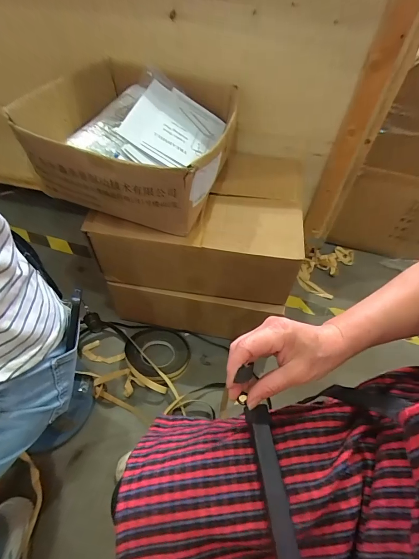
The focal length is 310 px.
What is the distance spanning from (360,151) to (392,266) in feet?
1.49

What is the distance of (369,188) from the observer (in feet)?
3.03

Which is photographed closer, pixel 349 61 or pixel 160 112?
pixel 160 112

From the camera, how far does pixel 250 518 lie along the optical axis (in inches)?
9.95

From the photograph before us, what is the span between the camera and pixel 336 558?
0.814ft

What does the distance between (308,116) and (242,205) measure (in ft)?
1.47

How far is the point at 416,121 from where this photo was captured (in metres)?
0.79

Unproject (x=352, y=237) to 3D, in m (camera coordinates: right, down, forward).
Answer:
(0.481, -0.137, 1.056)

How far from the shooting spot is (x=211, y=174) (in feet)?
1.92

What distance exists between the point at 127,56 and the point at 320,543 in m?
1.01

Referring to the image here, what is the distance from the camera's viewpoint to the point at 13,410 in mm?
335

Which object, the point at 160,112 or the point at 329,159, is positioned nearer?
the point at 160,112

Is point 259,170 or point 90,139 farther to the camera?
point 259,170

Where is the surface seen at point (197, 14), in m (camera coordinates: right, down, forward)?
(-0.025, -0.534, 0.656)

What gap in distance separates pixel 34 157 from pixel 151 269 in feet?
0.99

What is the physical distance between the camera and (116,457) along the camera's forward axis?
2.172ft

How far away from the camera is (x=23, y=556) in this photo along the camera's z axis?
0.51 m

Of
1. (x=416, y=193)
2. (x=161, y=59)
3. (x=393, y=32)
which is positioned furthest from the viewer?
(x=416, y=193)

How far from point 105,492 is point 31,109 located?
78.1 cm

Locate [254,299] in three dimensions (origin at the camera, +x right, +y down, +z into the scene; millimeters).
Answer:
(107, 48, 732)

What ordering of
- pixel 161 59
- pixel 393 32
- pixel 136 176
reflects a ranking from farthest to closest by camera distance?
pixel 161 59
pixel 393 32
pixel 136 176

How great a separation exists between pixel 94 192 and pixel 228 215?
0.28 m

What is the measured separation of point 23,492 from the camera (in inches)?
23.30
